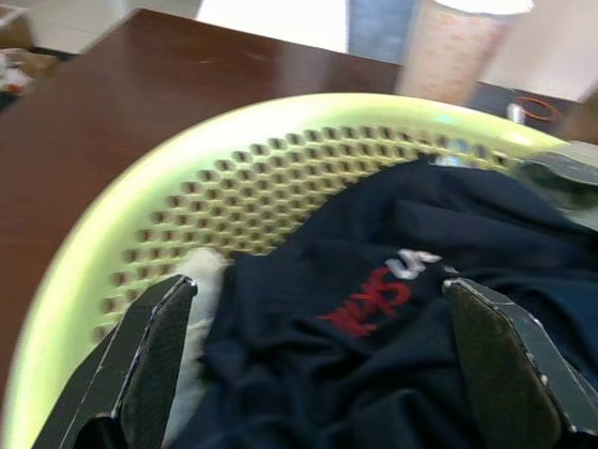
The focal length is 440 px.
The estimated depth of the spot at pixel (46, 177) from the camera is 308 mm.
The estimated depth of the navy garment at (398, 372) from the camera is 145 mm.
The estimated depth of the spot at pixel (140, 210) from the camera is 193 mm.
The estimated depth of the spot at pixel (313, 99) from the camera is 250 mm.
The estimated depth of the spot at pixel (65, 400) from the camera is 67 mm.
